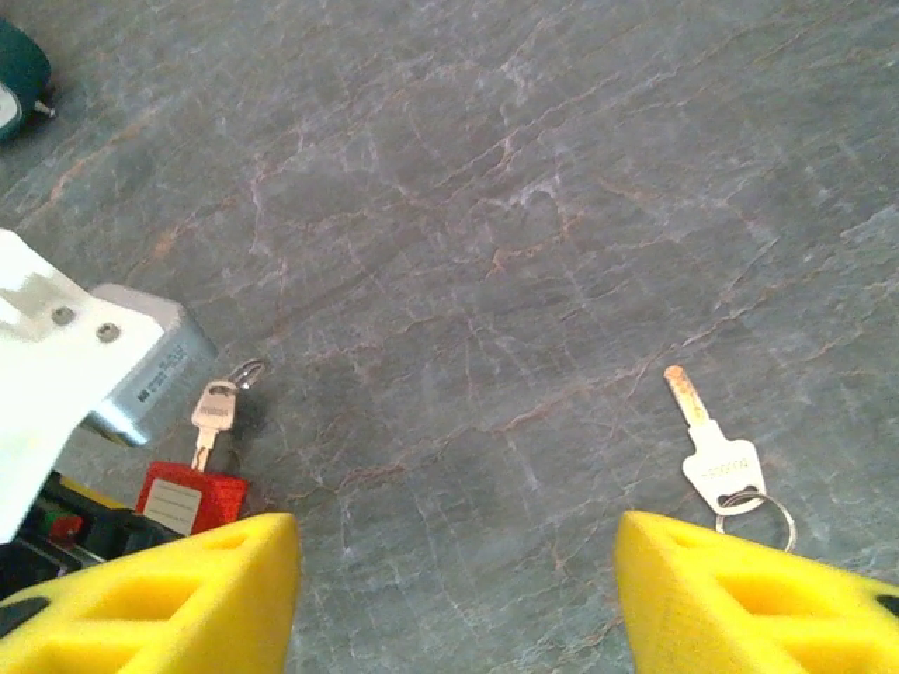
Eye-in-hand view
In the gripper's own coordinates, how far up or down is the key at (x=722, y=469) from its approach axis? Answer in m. 0.049 down
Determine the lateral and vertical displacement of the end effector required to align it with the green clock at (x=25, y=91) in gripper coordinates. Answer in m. 0.280 to the left; 0.058 up
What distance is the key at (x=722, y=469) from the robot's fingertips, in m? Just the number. 0.127
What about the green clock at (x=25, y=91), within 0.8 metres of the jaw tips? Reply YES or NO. YES.
